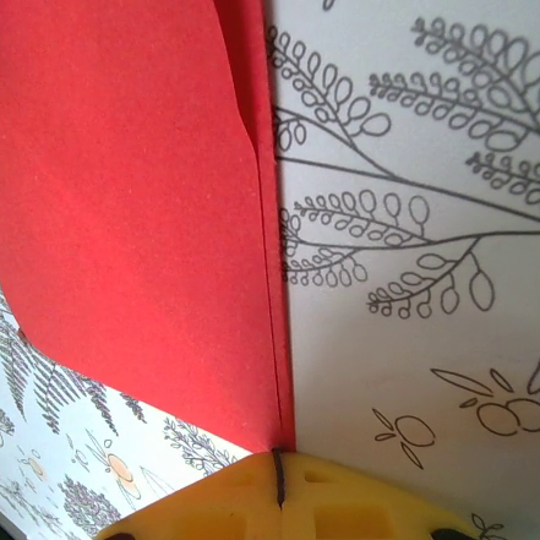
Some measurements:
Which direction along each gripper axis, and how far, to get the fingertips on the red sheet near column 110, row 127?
left: 28 mm, up: 63 mm, forward: 12 mm
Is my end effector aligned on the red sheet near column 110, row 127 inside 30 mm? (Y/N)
N
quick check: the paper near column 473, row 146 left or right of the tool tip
right
